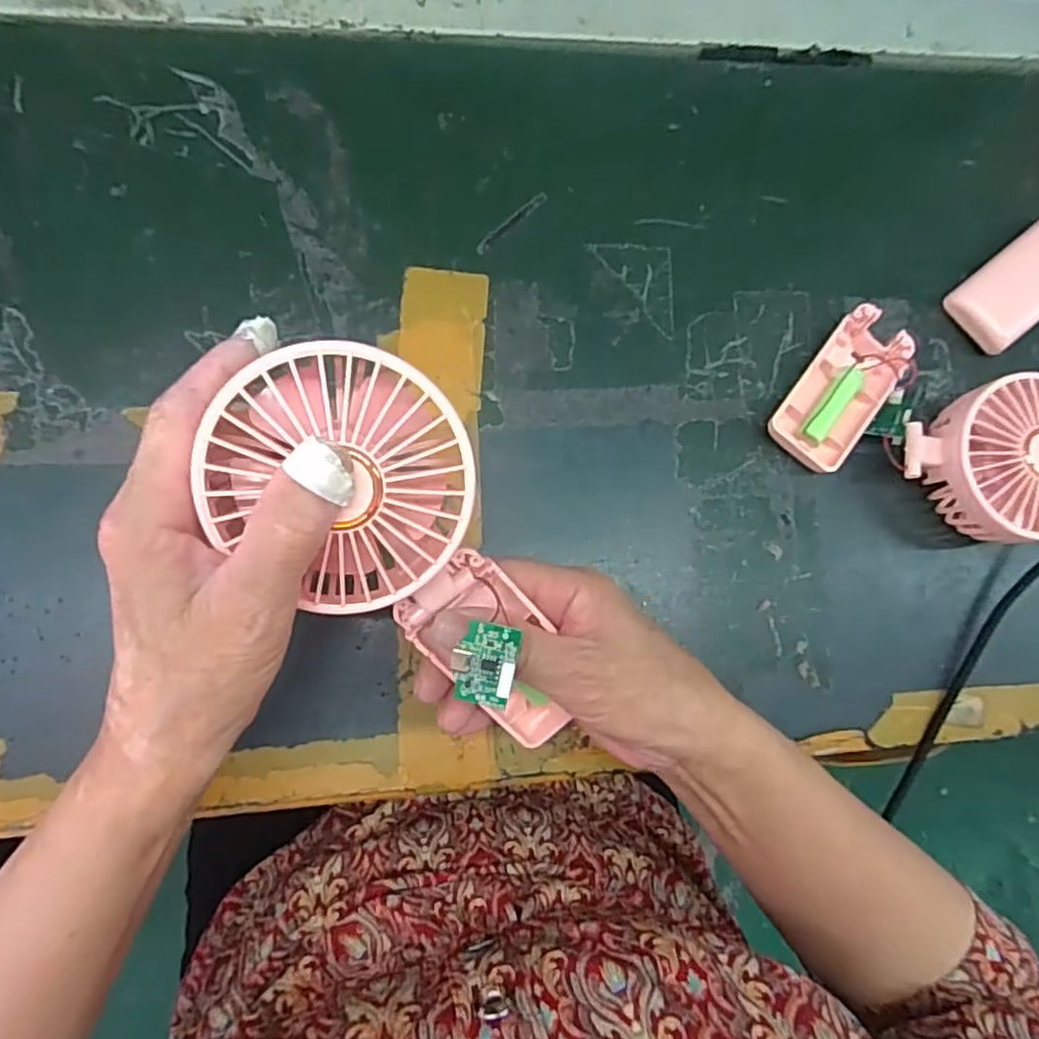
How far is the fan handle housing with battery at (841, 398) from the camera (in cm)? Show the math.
Edge pixels: (880, 308), (780, 447)
Real span ~ 9.5 cm
Span in the image = sqrt((880 - 780)**2 + (447 - 308)**2) = 171 px
Focal length ~ 680 px
Depth = focal length * real span / span in the image = 680 * 9.5 / 171 = 37.8 cm
